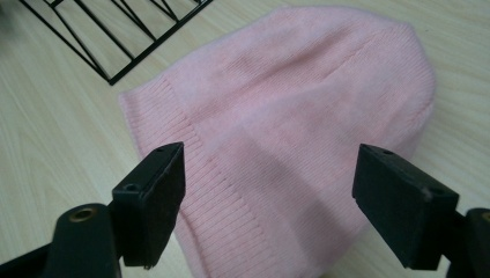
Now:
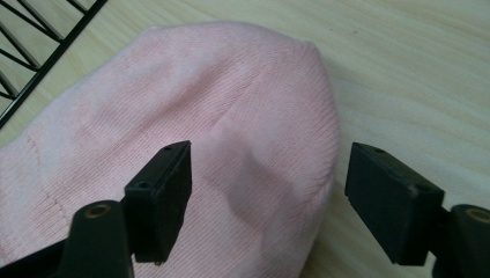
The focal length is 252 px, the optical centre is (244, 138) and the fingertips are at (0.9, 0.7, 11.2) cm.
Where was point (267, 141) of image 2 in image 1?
[371, 88]
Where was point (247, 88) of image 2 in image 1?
[359, 50]
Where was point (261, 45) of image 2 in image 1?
[373, 21]
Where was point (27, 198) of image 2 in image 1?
[166, 119]
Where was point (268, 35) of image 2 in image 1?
[377, 15]
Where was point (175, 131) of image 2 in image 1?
[291, 81]
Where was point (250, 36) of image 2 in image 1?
[364, 15]
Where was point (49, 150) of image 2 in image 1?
[185, 86]
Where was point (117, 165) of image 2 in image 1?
[240, 102]
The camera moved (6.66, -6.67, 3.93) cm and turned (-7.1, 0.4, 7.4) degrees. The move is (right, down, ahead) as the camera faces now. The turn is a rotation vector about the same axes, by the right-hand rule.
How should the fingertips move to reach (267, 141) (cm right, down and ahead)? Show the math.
In image 1: (371, 88)
Lens distortion: small
Corrected for the turn = (371, 88) rotated by (7.1, -0.4, -7.4) degrees = (364, 38)
Shift in y = 38 - 141 = -103 px
Pixels from centre = 38 - 138 = -100 px
Depth = (focal length · move down - pixels from centre · move ahead) / shift = (252 · (-6.67) - (-100) · 3.93) / (-103) = (-1680.84 - (-393)) / (-103) = -1287.84 / (-103) = 12.5 cm
Right of the camera = (x - centre x) · depth / focal length = (267 - 244) · 12.5 / 252 = 1.1 cm
Down from the camera = (y - centre y) · depth / focal length = (141 - 138) · 12.5 / 252 = 0.1 cm
Offset = (right, down, depth) - fingertips = (1.1, 0.1, 12.5) - (0.9, 0.7, 11.2) = (0.2, -0.6, 1.3) cm
If I closed now, would that point be between the fingertips? maybe
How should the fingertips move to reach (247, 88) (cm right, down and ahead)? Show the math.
In image 1: (359, 50)
Lens distortion: small
Corrected for the turn = (359, 50) rotated by (7.1, -0.4, -7.4) degrees = (348, -2)
Shift in x = 348 - 247 = 101 px
Pixels from centre = 348 - 244 = 104 px
Depth = (focal length · move right - pixels from centre · move ahead) / shift = (252 · 6.66 - 104 · 3.93) / 101 = (1678.32 - 408.72) / 101 = 1269.6 / 101 = 12.6 cm
Right of the camera = (x - centre x) · depth / focal length = (247 - 244) · 12.6 / 252 = 0.1 cm
Down from the camera = (y - centre y) · depth / focal length = (88 - 138) · 12.6 / 252 = -2.5 cm
Offset = (right, down, depth) - fingertips = (0.1, -2.5, 12.6) - (0.9, 0.7, 11.2) = (-0.8, -3.2, 1.4) cm
If I closed now, would that point be between the fingertips? no
